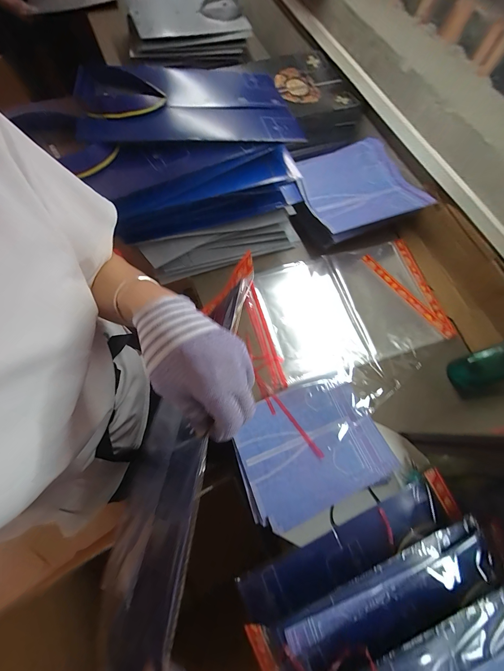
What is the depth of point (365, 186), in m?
0.66
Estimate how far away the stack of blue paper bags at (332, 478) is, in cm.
55.7
